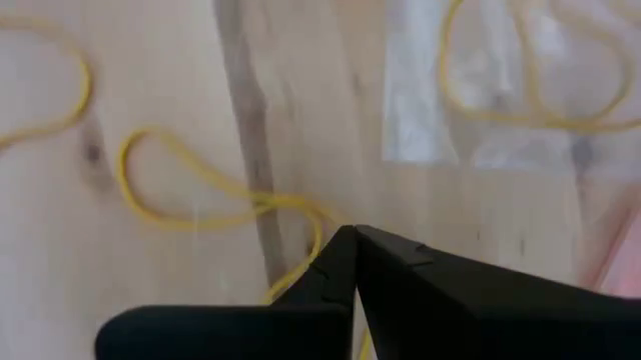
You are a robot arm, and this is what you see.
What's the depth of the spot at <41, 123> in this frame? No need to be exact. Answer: 11 centimeters, roughly.
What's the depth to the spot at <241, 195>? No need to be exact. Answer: The camera is 11 centimeters from the spot at <241, 195>.
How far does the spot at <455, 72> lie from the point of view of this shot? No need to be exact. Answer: The camera is 12 centimeters from the spot at <455, 72>.
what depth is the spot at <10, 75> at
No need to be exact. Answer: Looks like 11 centimeters.
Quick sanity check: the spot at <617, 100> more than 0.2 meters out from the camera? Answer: no
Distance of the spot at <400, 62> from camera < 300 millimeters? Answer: yes
